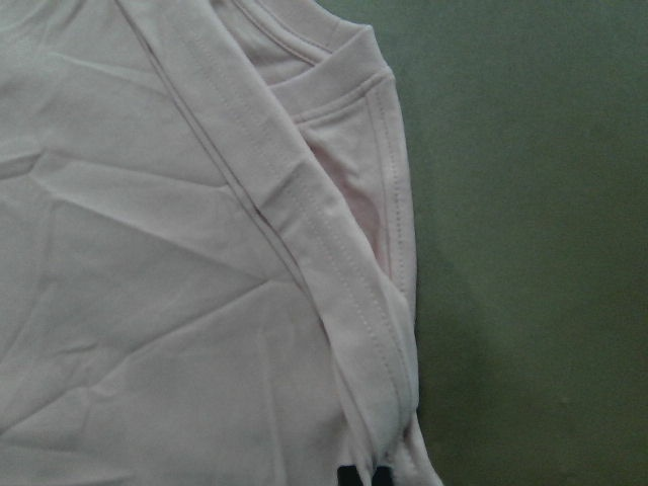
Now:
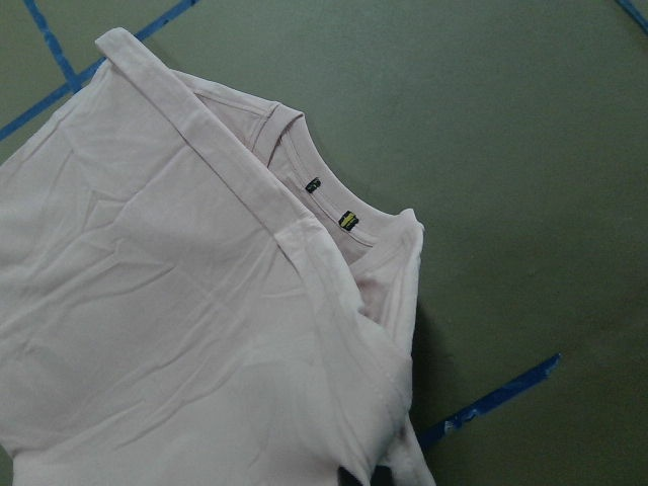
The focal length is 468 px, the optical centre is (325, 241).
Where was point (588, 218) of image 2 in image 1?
out of view
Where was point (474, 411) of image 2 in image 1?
out of view
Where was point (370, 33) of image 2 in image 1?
out of view
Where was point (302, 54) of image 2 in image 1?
out of view
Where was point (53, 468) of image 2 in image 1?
out of view
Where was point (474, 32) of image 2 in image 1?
out of view
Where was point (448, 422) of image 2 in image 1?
out of view
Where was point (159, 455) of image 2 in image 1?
out of view
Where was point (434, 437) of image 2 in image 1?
out of view
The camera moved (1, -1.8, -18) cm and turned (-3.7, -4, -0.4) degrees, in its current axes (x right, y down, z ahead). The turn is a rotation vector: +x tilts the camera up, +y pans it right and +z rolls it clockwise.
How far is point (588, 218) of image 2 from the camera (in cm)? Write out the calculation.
Same point in image 1: out of view, so can't triangulate
Depth by eye ~ 32.6 cm
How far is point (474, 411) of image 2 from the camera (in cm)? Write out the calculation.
Same point in image 1: out of view, so can't triangulate
Depth by eye ~ 32.2 cm
